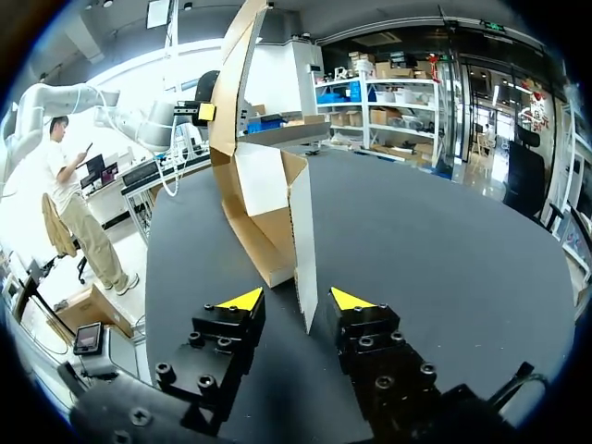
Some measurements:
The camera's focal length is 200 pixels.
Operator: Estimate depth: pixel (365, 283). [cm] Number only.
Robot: 19.0
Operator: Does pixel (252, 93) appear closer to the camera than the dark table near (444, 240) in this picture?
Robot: No.
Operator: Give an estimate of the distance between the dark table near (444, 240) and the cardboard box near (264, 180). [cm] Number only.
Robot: 26.0
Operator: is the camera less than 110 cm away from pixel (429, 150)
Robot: No.
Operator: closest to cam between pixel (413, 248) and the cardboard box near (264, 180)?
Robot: cardboard box near (264, 180)
